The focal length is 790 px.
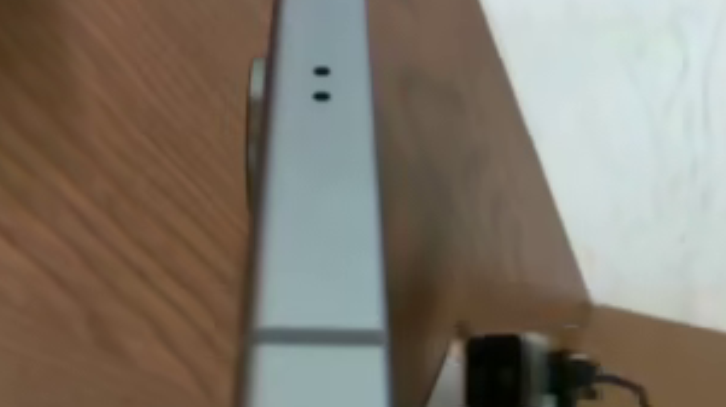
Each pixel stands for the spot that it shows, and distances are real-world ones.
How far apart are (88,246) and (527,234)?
0.578 metres

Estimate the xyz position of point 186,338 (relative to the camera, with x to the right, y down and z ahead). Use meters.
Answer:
(-0.091, 0.069, 0.393)

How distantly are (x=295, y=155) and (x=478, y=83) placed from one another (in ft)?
1.834

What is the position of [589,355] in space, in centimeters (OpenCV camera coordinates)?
(30.9, 21.0, 109.2)

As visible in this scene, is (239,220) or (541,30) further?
(541,30)

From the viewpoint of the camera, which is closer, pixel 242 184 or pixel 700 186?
pixel 242 184

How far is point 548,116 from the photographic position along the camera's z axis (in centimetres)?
72.8

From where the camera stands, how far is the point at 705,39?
56.6cm

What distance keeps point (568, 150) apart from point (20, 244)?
57.9cm

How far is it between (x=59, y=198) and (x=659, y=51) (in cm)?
45.2

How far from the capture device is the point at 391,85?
1.718ft

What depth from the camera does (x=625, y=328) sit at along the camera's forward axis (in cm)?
109.2

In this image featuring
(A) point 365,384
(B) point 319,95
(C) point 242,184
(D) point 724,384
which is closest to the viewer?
(A) point 365,384

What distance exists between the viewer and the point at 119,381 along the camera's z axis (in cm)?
35.5

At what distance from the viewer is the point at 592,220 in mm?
889

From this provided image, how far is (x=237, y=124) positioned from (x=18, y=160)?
0.128 m

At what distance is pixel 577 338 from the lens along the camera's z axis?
43.59 inches

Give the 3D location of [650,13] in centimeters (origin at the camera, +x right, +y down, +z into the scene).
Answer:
(19.3, -12.8, 55.9)

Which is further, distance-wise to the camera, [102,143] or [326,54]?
[102,143]

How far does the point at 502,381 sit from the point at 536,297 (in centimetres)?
52.8

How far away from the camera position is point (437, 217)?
62.8 cm

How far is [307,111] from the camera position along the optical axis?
10.7 centimetres

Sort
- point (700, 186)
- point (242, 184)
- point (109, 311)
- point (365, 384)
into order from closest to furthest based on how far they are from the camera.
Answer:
point (365, 384) → point (109, 311) → point (242, 184) → point (700, 186)
